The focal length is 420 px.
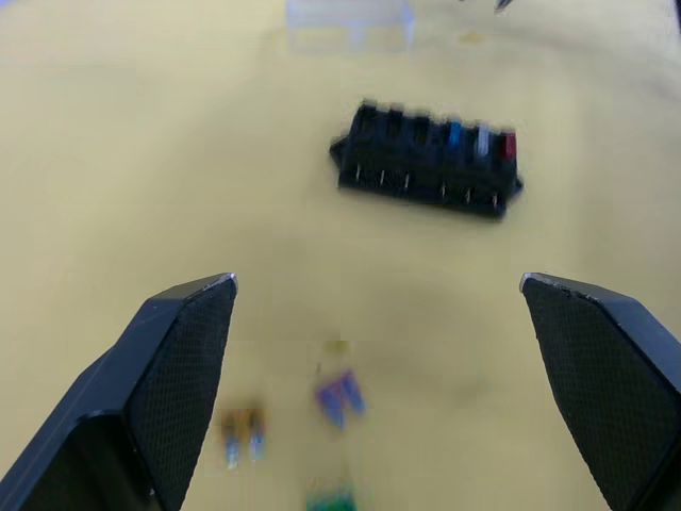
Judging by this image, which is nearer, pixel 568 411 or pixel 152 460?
pixel 152 460

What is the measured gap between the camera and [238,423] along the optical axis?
0.149 m

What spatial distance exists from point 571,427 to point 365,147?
0.539 feet

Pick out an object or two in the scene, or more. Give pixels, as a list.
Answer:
- clear cover (348, 19)

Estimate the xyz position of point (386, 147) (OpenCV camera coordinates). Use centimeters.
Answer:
(2.4, -5.4, 21.5)

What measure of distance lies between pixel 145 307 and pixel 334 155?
178 millimetres

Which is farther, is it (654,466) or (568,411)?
(568,411)

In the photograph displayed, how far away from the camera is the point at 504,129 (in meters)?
0.265

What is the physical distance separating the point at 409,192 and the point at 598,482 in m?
0.165

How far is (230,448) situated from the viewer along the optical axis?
0.144m

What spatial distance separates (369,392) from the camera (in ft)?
0.514

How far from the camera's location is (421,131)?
8.79 inches

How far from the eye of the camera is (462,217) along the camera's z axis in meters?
0.227

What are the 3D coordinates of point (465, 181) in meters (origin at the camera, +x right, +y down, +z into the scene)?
(0.065, -0.037, 0.215)

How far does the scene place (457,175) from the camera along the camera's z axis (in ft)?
0.701

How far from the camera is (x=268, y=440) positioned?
0.147m

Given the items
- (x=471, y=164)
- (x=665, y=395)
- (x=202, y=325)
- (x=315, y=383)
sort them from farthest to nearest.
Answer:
(x=471, y=164)
(x=315, y=383)
(x=202, y=325)
(x=665, y=395)
